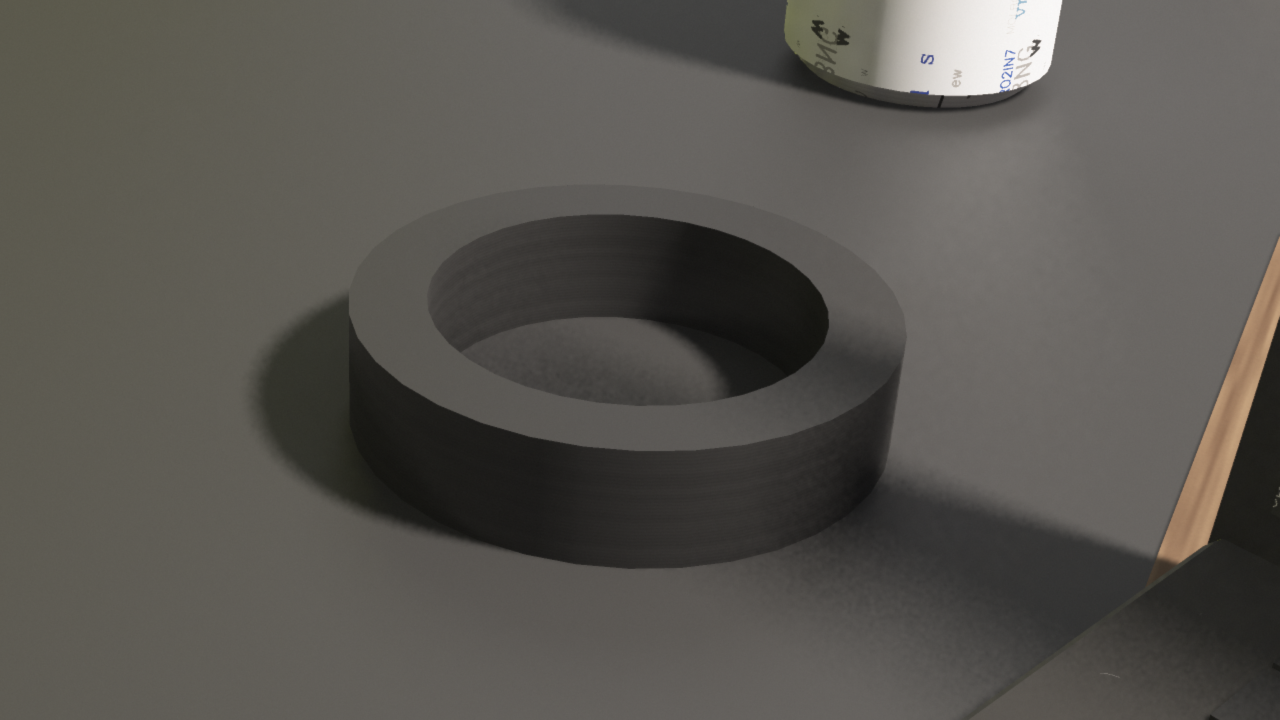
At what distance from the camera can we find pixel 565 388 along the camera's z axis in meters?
0.394

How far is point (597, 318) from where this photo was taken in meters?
0.420

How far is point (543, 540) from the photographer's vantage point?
0.342 meters

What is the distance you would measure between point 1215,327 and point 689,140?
0.465ft

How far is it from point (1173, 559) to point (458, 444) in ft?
0.423

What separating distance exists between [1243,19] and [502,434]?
1.215 feet

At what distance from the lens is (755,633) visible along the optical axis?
0.329 metres

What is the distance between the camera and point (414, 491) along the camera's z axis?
35.2 centimetres

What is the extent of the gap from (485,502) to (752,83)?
0.756ft

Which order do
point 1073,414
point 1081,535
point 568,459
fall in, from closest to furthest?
point 568,459
point 1081,535
point 1073,414

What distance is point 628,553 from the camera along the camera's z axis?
0.341 metres

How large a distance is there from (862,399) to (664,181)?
145 mm

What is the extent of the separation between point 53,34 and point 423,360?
24.0cm

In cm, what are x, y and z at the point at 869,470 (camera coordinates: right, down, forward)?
(4.2, 2.0, 36.4)

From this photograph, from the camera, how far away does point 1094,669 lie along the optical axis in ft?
1.005

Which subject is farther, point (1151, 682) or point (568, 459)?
point (568, 459)

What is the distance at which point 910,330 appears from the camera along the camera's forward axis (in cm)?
42.5

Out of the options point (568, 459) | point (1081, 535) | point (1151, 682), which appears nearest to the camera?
point (1151, 682)

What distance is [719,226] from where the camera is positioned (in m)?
0.407

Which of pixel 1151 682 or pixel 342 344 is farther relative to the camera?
pixel 342 344

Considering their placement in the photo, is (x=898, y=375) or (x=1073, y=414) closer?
(x=898, y=375)

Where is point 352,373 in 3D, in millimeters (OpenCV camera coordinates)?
(-53, 2, 367)

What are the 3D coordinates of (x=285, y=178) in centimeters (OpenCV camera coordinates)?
(-8.4, -4.3, 47.0)
